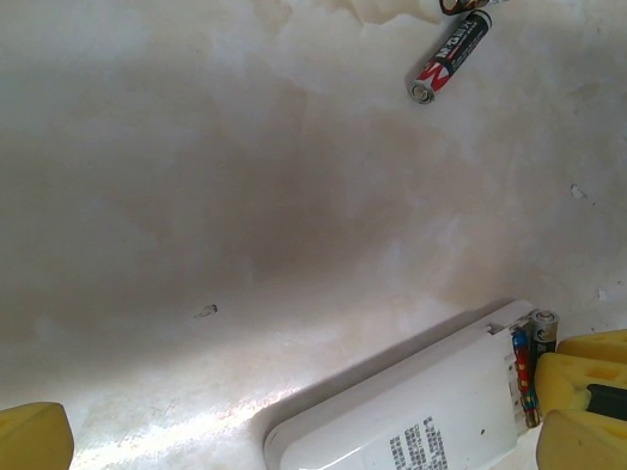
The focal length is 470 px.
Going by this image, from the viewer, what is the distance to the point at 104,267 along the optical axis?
127 millimetres

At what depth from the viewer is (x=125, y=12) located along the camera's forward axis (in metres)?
0.129

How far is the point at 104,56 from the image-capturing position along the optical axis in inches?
4.99

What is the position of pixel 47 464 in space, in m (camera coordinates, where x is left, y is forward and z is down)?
(0.050, 0.084, 0.043)

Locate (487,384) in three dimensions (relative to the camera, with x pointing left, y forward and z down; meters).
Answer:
(-0.064, 0.172, 0.055)

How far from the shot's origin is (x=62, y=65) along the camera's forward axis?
12.2 centimetres

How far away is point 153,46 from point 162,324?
7.9 cm

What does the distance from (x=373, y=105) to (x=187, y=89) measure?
0.065 metres

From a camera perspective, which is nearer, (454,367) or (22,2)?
(22,2)

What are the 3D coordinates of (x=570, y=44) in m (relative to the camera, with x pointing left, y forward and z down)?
(-0.115, 0.217, -0.085)

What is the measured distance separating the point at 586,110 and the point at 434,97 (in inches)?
3.92

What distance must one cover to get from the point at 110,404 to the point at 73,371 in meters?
0.014

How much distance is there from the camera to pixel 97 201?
0.126 metres

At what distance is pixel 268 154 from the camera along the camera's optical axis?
5.89 inches

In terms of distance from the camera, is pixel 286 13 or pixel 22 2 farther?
pixel 286 13

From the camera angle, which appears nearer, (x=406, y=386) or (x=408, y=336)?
(x=406, y=386)

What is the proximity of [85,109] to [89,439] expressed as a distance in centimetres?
9.0

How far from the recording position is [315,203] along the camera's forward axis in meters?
0.158

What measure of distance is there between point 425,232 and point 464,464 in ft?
0.283

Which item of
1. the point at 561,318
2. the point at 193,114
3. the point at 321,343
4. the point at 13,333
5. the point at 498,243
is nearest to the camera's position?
the point at 13,333

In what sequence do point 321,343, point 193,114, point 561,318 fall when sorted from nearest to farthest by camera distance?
point 193,114, point 321,343, point 561,318

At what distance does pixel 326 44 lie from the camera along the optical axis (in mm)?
158

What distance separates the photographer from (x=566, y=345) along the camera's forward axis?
0.194 metres
